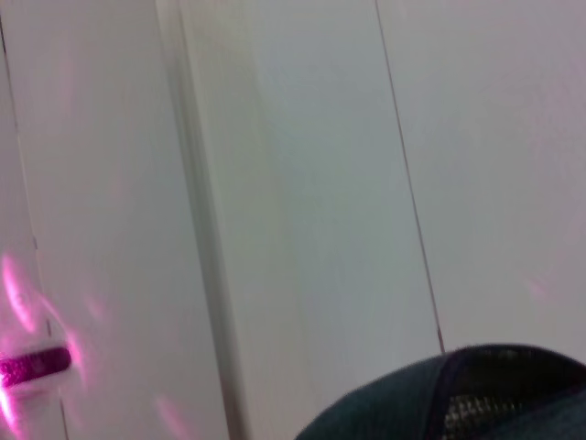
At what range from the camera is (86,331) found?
1.23 m

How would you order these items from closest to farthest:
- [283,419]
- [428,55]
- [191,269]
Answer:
[428,55] → [283,419] → [191,269]

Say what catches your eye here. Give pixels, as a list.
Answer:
- bag [476, 395]

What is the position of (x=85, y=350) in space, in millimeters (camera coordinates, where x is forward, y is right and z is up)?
(1227, -468, -282)

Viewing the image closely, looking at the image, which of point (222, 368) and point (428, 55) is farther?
point (222, 368)

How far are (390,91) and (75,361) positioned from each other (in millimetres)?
953

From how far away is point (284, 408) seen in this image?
1.05 m

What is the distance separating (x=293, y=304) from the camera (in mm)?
951

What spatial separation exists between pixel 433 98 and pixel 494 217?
0.14 metres

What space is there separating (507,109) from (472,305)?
20.3 centimetres

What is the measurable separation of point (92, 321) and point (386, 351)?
0.77m

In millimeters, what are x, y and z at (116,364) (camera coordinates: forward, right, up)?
(1231, -401, -314)

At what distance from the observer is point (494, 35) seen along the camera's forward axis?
19.20 inches

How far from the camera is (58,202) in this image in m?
1.25

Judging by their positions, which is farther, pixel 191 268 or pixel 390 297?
pixel 191 268

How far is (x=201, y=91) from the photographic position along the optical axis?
3.907 ft

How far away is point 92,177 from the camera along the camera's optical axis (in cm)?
127.2

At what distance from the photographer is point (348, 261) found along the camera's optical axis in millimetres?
770
